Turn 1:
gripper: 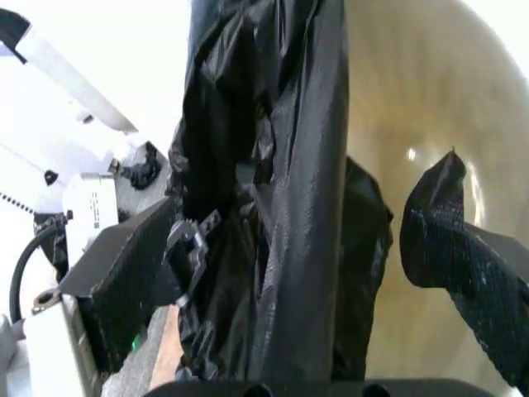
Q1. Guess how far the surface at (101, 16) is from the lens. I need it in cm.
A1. 51

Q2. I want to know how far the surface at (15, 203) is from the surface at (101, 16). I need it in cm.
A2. 87

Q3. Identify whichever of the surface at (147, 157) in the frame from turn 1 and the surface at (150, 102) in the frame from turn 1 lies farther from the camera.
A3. surface at (147, 157) in the frame from turn 1

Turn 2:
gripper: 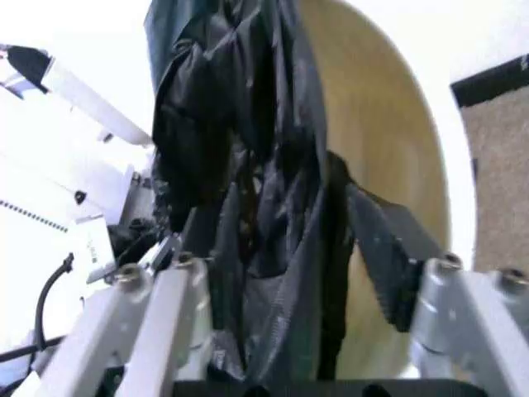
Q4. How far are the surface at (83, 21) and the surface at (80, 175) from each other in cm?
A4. 83

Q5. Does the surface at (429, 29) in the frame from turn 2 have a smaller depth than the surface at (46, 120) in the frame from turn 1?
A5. Yes

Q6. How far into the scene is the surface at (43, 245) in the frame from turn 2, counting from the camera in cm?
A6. 110

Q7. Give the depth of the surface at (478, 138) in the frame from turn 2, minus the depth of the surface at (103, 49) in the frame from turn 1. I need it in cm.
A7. -8

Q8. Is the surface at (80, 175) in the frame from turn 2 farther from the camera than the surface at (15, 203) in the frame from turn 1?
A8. Yes

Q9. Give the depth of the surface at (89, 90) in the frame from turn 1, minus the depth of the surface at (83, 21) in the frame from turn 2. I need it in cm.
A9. 46

